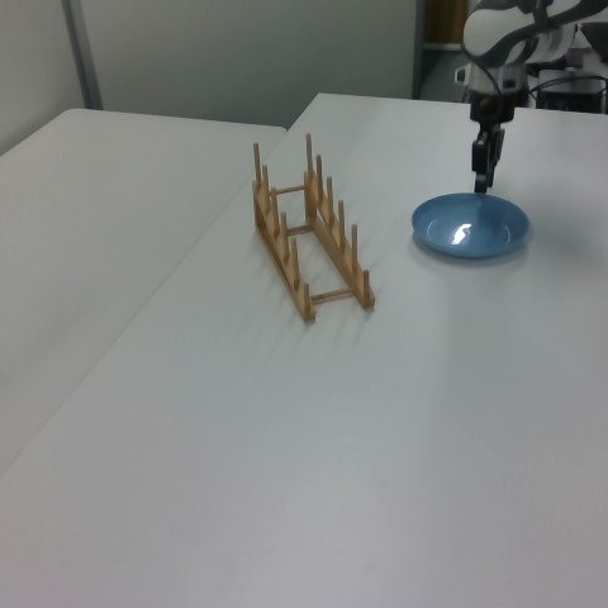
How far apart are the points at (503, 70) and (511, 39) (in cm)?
15.6
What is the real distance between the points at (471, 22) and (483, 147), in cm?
22.5
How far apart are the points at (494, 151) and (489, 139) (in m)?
0.030
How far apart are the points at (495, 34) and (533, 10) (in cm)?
7.0
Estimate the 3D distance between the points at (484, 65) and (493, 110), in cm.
13.7
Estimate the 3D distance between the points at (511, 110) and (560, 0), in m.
0.287
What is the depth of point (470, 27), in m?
1.181
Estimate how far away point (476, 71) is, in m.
1.311
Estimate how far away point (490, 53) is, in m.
1.169
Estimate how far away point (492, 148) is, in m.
1.360
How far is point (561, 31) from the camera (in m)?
1.187
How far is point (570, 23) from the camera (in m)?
1.065
